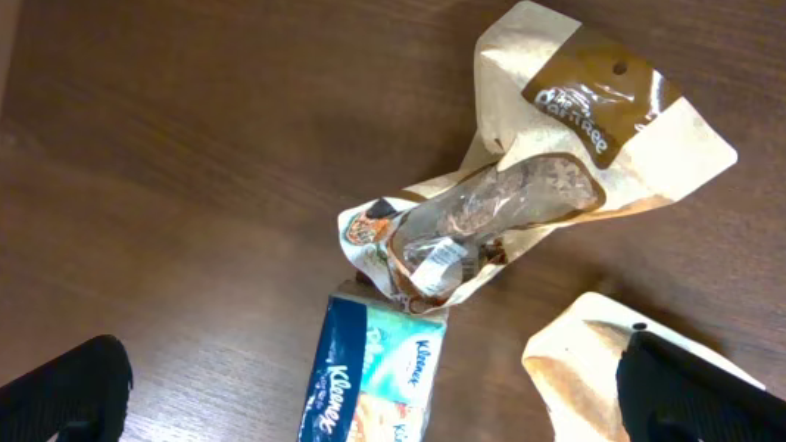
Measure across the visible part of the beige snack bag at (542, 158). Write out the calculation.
True size: about 20.0 cm
Endpoints: (393, 298), (646, 62)
Apparent size = sqrt((646 - 393)^2 + (298 - 62)^2) = 346 px
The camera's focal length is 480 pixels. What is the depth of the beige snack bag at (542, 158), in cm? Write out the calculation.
Distance = focal length * true size / apparent size = 480 * 20.0 / 346 = 27.7 cm
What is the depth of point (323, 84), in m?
0.347
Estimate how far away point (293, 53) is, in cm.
35.1
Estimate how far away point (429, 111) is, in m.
0.333
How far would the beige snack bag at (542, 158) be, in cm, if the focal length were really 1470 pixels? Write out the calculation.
Distance = focal length * true size / apparent size = 1470 * 20.0 / 346 = 85.0 cm
